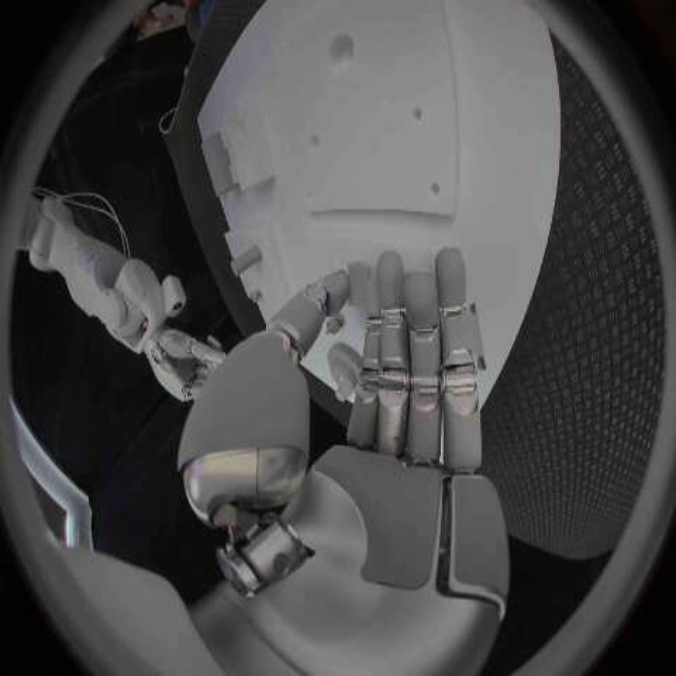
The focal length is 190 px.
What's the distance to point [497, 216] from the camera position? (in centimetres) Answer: 7.1
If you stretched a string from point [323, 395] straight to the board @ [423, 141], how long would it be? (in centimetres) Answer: 37.2
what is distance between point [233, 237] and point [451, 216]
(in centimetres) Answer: 29.3
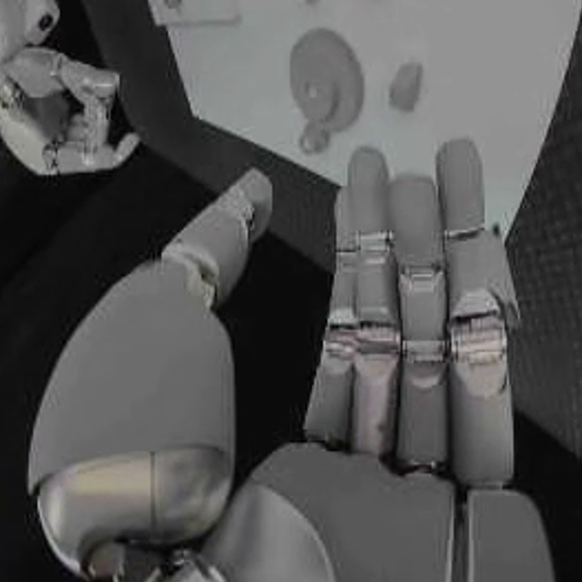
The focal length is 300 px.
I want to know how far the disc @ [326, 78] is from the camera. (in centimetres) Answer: 18.4
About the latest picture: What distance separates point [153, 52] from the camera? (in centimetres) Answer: 35.8
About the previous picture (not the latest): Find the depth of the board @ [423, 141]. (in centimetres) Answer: 7.1
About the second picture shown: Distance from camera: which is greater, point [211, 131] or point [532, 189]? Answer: point [211, 131]
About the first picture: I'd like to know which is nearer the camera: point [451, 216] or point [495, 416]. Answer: point [451, 216]
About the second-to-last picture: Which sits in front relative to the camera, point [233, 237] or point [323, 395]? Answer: point [233, 237]
